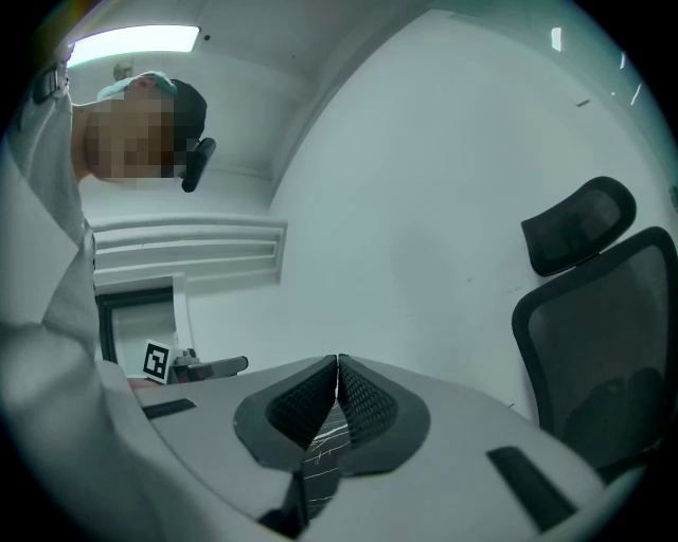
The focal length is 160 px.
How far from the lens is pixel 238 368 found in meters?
0.235

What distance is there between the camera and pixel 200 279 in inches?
46.70

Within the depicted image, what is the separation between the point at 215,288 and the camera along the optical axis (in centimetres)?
125.2

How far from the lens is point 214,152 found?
140.1cm

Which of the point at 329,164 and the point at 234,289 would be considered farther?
the point at 234,289

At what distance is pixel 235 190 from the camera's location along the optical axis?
5.270 ft

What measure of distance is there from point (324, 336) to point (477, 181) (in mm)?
1195

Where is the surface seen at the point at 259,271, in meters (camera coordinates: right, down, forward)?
(-0.853, -0.008, 1.577)

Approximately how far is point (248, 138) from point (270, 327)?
2.230 m

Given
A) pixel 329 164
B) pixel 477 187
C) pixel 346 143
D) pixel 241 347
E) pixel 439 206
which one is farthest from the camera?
pixel 241 347

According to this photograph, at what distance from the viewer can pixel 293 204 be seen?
131.0 centimetres

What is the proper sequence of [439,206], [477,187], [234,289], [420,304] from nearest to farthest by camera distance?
[477,187]
[439,206]
[420,304]
[234,289]

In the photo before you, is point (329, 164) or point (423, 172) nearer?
point (423, 172)

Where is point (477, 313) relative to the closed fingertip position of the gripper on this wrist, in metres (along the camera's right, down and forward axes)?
(0.477, 0.090, 0.338)

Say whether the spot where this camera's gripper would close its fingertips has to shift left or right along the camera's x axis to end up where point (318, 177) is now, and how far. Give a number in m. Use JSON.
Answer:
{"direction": "left", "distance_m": 0.148}

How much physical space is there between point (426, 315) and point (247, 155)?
254.6 centimetres

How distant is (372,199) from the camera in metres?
0.732

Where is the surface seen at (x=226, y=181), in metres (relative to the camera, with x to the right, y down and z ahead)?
(-1.387, -1.104, 1.555)

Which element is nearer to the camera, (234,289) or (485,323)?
(485,323)

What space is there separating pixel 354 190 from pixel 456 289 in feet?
2.238

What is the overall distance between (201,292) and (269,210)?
3.885 ft

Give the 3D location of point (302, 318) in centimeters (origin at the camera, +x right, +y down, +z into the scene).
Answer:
(-32.8, 39.7, 133.8)

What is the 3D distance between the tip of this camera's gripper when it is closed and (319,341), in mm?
1181

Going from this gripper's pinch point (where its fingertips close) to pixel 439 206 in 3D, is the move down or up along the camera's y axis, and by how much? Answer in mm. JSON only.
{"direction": "up", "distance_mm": 295}

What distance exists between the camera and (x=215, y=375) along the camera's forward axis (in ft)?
0.671

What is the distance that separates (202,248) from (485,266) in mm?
1920

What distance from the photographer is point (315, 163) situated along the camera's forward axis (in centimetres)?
104.4
